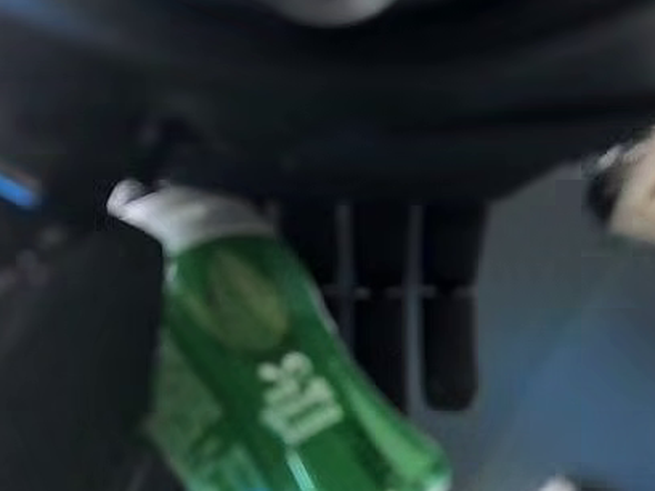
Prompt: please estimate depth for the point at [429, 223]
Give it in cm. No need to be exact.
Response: 12cm

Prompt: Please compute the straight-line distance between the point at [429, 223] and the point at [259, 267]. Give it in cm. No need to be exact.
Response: 5cm

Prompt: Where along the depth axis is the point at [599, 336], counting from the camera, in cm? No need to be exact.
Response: 36cm

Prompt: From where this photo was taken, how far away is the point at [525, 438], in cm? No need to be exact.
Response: 39cm

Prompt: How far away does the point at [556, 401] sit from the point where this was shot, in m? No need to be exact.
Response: 0.38m

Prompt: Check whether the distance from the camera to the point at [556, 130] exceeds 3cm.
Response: yes

